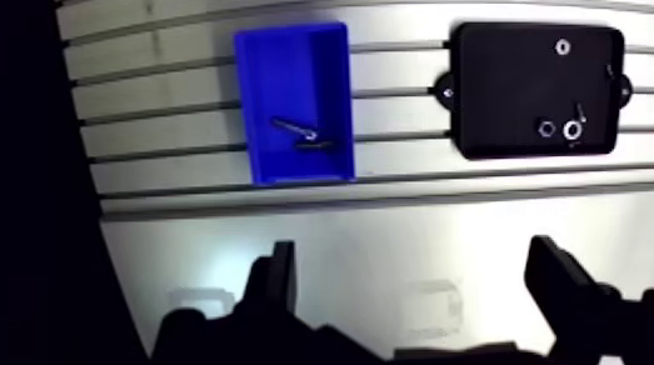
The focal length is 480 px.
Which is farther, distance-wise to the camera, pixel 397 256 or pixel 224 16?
pixel 397 256

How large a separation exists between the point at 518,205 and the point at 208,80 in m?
0.384

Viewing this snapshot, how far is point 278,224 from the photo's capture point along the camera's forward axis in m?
0.559

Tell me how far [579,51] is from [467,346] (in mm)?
419

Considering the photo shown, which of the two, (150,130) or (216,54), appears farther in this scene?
(150,130)

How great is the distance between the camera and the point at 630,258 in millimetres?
563

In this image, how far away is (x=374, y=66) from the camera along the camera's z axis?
495 mm

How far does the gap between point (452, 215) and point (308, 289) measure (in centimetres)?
20.0

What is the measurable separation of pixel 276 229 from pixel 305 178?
0.088 meters

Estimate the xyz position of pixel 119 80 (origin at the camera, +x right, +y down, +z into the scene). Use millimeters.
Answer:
(-238, -118, 507)

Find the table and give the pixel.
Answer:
(450, 224)

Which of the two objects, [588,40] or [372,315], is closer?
[588,40]

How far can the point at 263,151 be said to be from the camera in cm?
50.6

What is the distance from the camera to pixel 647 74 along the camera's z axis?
1.555ft

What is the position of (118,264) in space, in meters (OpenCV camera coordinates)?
(-0.280, 0.108, 0.593)

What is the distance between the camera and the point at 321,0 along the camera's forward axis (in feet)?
1.549

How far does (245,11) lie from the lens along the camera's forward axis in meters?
0.481

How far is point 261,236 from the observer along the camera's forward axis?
0.568 metres
